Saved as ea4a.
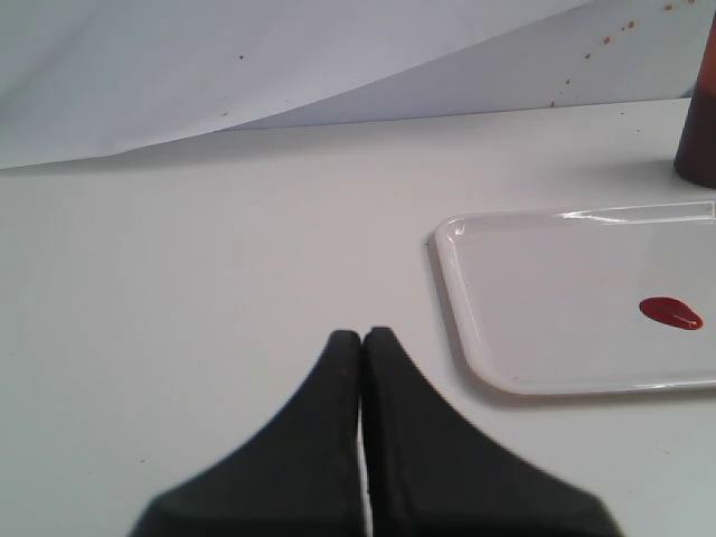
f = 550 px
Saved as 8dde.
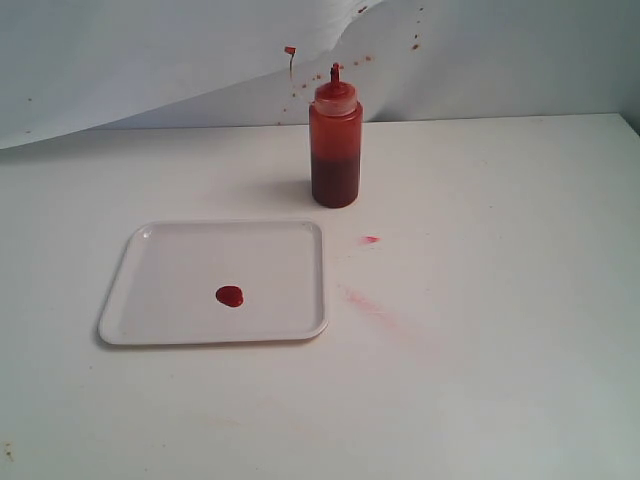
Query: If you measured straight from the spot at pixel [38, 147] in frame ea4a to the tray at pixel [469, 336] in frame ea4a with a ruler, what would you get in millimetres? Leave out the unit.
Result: 555
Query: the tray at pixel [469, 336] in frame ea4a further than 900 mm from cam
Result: no
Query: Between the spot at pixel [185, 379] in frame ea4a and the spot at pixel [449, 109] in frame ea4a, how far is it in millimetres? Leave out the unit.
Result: 470
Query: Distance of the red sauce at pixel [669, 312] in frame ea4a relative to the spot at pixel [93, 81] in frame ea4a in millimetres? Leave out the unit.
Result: 593
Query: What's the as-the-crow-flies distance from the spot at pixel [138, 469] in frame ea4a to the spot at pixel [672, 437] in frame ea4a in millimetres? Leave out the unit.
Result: 291
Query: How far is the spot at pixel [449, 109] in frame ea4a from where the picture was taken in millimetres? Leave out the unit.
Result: 683
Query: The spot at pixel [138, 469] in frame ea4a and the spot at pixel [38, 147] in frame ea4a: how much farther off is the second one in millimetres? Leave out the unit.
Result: 342
